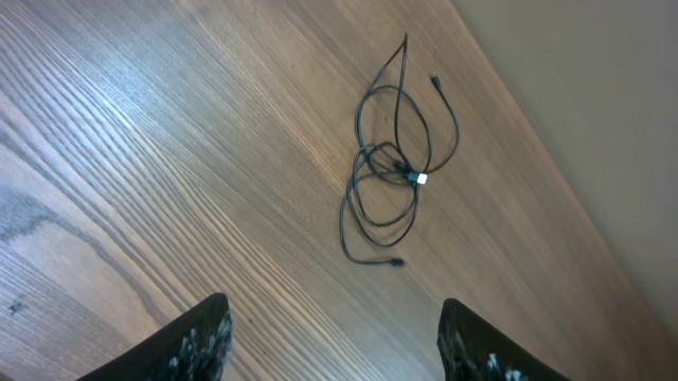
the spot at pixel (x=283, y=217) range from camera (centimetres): 41.2
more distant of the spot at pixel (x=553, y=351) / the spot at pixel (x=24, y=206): spot at pixel (x=553, y=351)
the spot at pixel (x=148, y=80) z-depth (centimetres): 35.9
